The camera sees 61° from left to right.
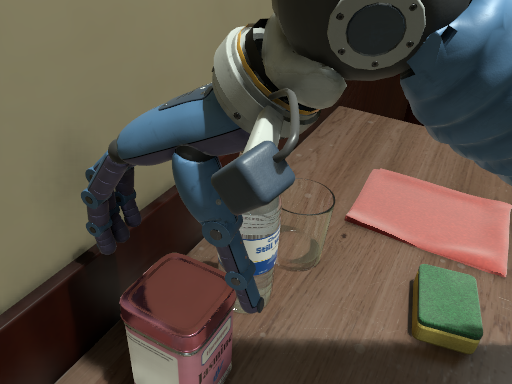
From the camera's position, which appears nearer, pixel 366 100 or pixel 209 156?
pixel 209 156

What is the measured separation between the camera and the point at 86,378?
416 millimetres

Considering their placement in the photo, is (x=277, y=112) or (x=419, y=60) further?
(x=277, y=112)

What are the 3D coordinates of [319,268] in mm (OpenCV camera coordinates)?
(81, 98, 561)

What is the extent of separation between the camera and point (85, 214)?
40.4 cm

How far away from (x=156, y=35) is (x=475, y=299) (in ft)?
1.44

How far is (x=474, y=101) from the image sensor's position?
0.611 ft

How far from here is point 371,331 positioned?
1.581ft

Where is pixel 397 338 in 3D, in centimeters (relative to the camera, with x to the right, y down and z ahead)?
(15.4, 15.9, 47.6)

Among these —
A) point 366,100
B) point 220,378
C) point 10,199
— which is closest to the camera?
point 10,199

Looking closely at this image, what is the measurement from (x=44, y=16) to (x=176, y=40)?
0.513ft

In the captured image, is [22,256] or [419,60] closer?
[419,60]

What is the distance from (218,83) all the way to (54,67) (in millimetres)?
169

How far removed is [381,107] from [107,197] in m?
1.39

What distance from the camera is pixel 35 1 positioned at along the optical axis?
29.7cm

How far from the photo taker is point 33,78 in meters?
0.31

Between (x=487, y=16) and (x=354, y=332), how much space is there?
383mm

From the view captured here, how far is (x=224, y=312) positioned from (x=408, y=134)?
0.69 metres

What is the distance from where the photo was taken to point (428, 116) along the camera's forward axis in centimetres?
20.4

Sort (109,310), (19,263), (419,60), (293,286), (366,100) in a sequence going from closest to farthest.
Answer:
(419,60), (19,263), (109,310), (293,286), (366,100)

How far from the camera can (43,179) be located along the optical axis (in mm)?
349

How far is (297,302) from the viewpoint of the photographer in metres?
0.51

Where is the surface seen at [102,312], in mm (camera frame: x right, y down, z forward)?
(-157, 124, 449)
